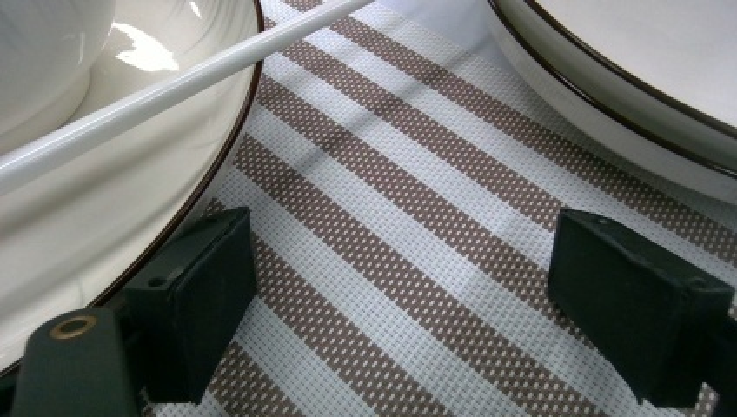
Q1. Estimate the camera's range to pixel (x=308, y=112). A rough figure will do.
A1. Roughly 0.13 m from the viewpoint.

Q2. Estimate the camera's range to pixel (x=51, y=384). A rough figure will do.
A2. Roughly 0.04 m from the viewpoint.

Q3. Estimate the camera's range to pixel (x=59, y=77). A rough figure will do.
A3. Roughly 0.09 m from the viewpoint.

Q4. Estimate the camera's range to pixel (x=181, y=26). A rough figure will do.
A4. Roughly 0.13 m from the viewpoint.

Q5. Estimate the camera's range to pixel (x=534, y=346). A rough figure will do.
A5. Roughly 0.09 m from the viewpoint.

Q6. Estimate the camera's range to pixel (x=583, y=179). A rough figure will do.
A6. Roughly 0.12 m from the viewpoint.

